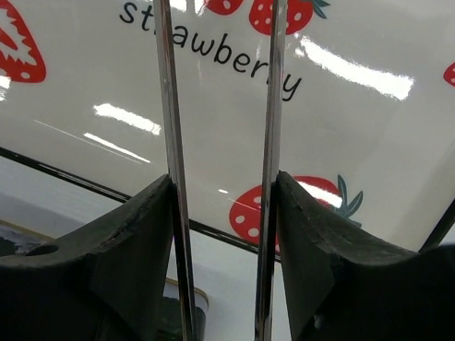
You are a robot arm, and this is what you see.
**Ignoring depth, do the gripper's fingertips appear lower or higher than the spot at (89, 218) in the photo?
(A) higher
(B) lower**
A

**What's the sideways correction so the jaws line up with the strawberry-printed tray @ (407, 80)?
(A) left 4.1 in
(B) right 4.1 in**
B

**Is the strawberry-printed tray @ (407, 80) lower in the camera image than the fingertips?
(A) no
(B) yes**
A

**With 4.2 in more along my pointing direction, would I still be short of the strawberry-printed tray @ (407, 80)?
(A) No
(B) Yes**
A

